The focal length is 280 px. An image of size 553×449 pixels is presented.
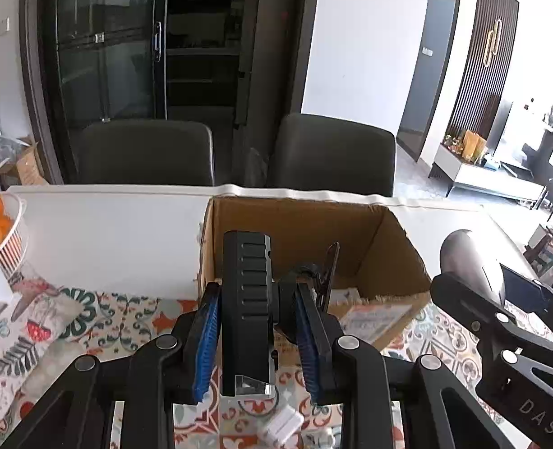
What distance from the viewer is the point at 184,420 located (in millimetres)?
247

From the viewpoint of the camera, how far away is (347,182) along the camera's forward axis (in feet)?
2.655

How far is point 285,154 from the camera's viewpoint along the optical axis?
30.57 inches

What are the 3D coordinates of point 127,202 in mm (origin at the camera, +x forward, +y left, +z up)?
(527, 315, 47)

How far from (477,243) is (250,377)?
0.444 ft

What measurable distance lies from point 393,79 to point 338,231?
4.286 ft

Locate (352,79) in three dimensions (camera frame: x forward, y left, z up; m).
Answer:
(1.243, -0.402, 0.735)

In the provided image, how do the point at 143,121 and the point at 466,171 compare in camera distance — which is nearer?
the point at 143,121

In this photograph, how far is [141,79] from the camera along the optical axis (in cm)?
119.4

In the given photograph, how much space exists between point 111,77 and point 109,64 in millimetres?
79

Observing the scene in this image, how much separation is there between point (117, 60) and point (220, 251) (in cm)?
137.3

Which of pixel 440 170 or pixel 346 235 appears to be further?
pixel 440 170

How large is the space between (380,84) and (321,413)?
1479 mm

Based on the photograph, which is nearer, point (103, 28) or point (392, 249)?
point (392, 249)

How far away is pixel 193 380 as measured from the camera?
0.212 ft

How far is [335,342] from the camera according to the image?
0.078 metres

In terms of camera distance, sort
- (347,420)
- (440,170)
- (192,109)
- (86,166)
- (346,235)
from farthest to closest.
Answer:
(192,109) → (440,170) → (86,166) → (346,235) → (347,420)

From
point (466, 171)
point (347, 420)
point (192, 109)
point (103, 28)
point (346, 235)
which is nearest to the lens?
point (347, 420)

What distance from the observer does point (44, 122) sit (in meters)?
1.145

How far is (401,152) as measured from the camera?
3021mm

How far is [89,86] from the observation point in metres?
1.148

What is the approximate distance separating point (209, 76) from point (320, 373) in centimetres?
327.5

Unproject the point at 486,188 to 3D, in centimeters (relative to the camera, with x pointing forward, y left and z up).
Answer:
(227.1, -220.3, 36.1)
